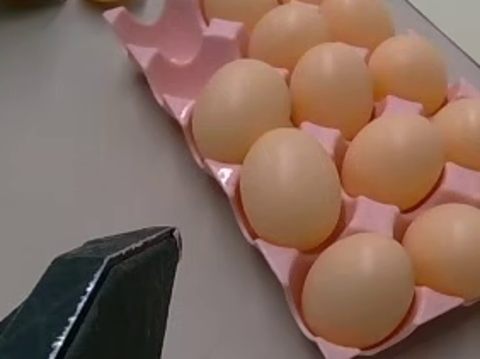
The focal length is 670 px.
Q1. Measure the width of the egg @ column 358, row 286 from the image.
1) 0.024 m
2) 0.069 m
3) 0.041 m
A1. 3) 0.041 m

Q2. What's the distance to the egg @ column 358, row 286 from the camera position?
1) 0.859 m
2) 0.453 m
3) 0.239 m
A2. 3) 0.239 m

